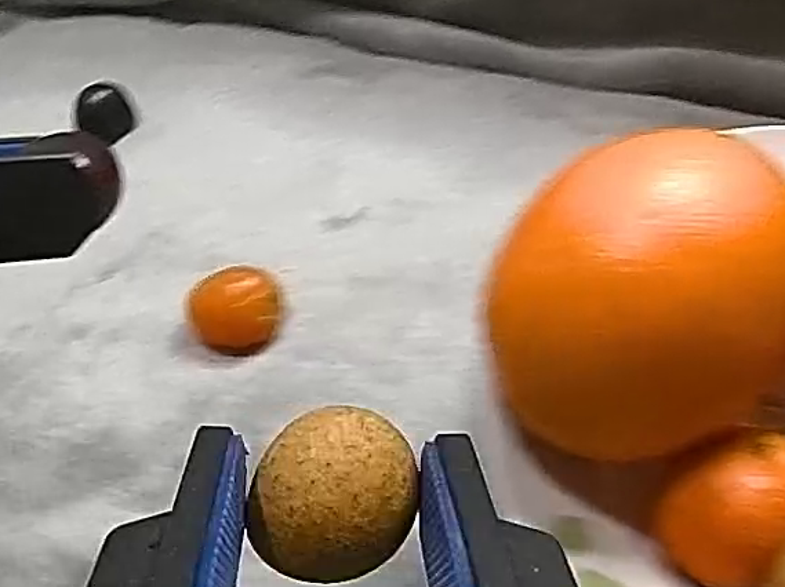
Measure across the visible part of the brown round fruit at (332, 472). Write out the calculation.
Physical size ~ 2.6 cm
Opposite edges: (332, 407), (332, 582)
Size in the image = 582 - 407 = 175 px
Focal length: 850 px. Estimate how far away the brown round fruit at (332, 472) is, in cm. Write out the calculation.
Depth = focal length * physical size / size in the image = 850 * 2.6 / 175 = 12.6 cm
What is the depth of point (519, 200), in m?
0.271
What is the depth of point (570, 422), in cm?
15.6
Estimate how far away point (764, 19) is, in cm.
26.9
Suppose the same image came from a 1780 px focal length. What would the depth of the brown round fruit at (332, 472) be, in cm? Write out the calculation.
Depth = focal length * physical size / size in the image = 1780 * 2.6 / 175 = 26.4 cm
